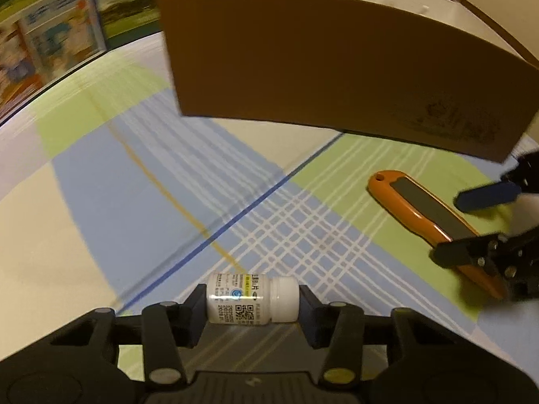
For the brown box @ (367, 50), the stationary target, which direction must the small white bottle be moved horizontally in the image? right
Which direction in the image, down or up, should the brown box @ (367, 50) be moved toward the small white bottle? down
